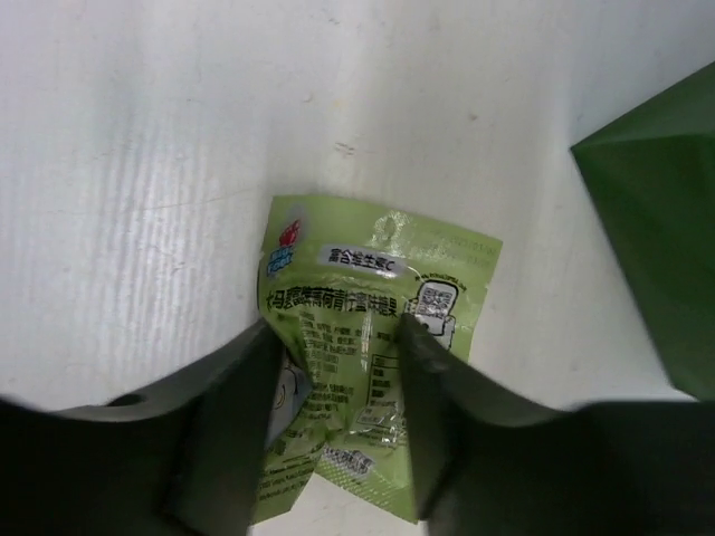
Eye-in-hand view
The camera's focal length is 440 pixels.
1. Tell me the distance between point (187, 247) and point (404, 277). Measure in centimetres. No need to be exact.
7 cm
2. Relative to the camera, is point (1, 346) nearer than point (241, 511)?
No
3. Next, the distance between point (1, 346) and point (235, 228). Measure in centimetres. No need to be exact.
8 cm
4. Looking at this photo, what's the depth of point (308, 248)? Measure in centimetres. No need to be exact.
13 cm
5. how far between point (241, 511) and point (48, 170)
Measure in centimetres. No need to be exact.
11 cm
6. Give the depth of point (235, 228) relative to the camera. Measure in centimetres. No need to be exact.
14 cm
7. Depth of point (404, 277) from the viewer? Measure in centimetres. No need to be exact.
14 cm
8. Give the depth of point (48, 170) relative to the camera. Measure in centimetres. No need to be exact.
13 cm
